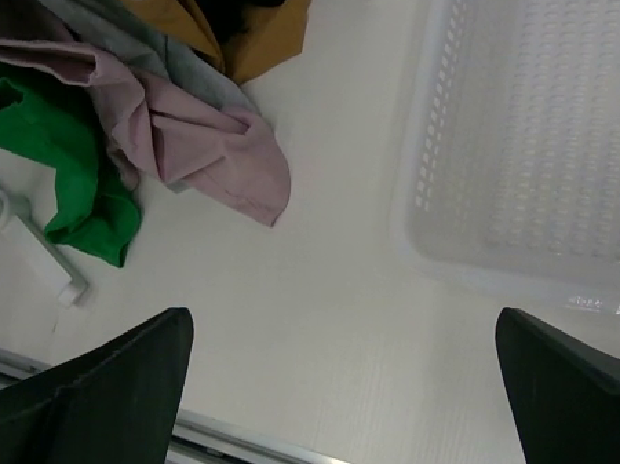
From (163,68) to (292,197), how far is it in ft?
0.56

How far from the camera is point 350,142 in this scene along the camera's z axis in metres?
0.51

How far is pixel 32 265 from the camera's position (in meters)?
0.64

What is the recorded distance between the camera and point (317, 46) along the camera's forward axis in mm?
555

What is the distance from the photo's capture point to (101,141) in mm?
576

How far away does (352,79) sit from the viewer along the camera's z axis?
527mm

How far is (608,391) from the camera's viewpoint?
0.08 meters

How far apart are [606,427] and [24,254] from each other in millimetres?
682

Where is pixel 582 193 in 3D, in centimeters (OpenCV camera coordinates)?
(21.0, -3.0, 40.2)

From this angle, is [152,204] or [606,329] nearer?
[606,329]

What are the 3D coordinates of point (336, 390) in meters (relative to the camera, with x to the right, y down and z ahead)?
(0.023, 0.136, 0.457)

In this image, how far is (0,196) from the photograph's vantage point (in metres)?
0.69

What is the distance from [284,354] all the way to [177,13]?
0.31 meters

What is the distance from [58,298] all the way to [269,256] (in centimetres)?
25.4

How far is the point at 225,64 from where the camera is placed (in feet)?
1.92

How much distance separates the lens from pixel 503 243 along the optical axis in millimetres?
421

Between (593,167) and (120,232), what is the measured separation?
47.2 cm

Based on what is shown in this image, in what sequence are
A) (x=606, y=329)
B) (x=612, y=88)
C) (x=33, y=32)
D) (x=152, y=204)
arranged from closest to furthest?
(x=606, y=329) → (x=612, y=88) → (x=33, y=32) → (x=152, y=204)

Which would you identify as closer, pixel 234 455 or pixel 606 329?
pixel 606 329

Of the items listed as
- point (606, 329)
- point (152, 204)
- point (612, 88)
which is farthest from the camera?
point (152, 204)

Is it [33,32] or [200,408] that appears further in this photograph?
[200,408]

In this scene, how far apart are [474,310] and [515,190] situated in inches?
4.03

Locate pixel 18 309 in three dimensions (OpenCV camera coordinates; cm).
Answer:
(-34.7, 9.3, 66.4)
